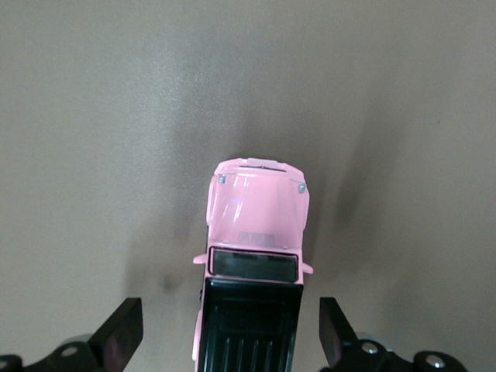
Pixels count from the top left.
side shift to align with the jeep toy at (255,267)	Right by 13 mm
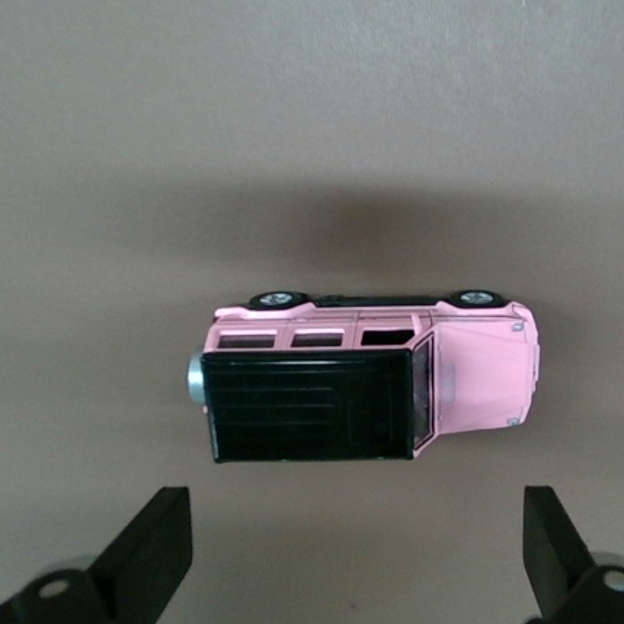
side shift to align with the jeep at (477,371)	Right by 41 mm
